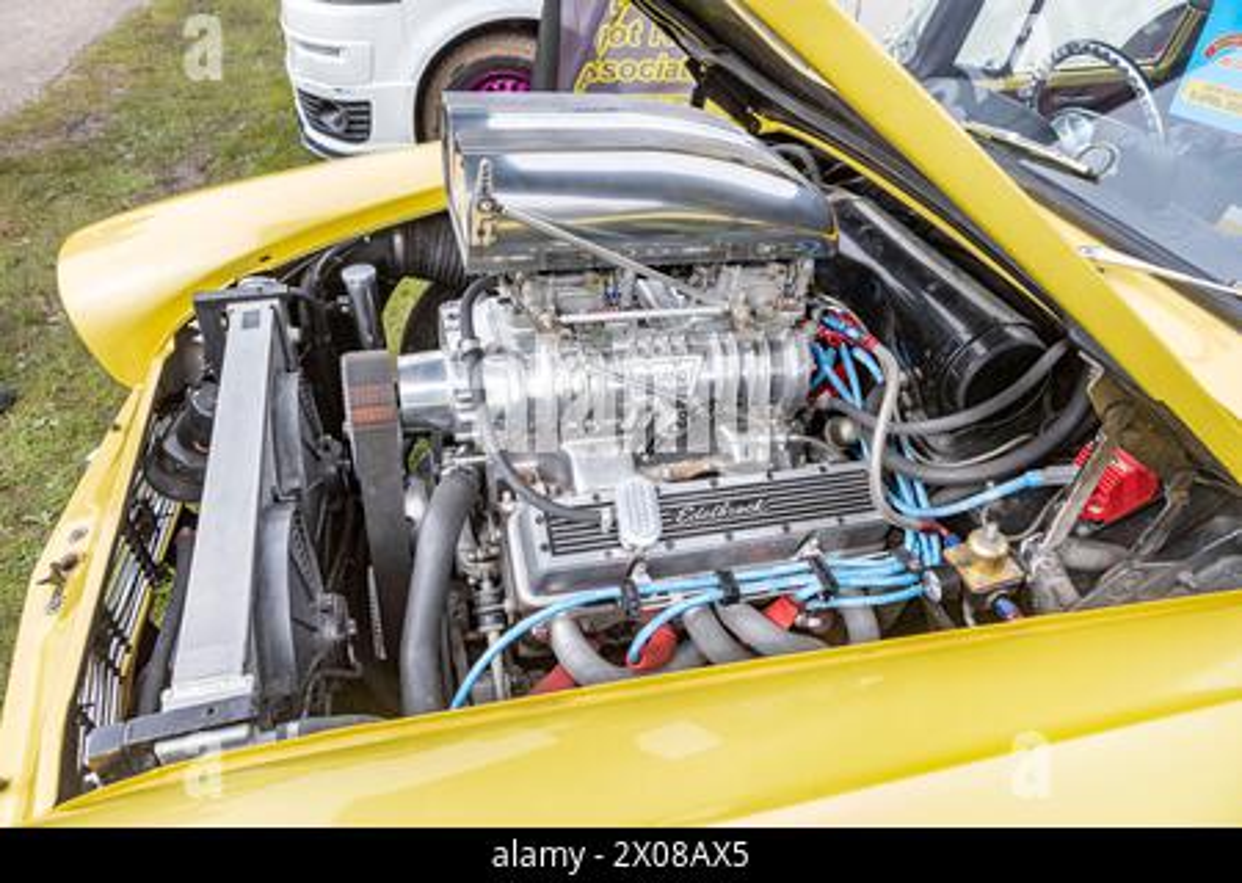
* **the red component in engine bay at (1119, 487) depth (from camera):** 1.52 meters
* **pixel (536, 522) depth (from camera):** 1.59 meters
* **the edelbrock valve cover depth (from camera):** 1.62 meters
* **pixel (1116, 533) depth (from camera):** 1.58 meters
